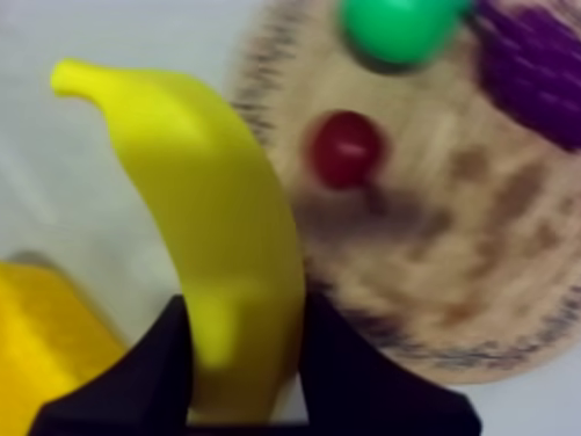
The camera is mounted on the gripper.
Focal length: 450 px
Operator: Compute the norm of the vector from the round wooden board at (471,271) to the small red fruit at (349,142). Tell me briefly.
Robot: About 13 cm apart.
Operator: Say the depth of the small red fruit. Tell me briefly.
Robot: Looks like 27 cm.
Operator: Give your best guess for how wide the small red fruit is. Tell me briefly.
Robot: Maybe 5 cm.
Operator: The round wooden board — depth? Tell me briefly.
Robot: Around 29 cm.
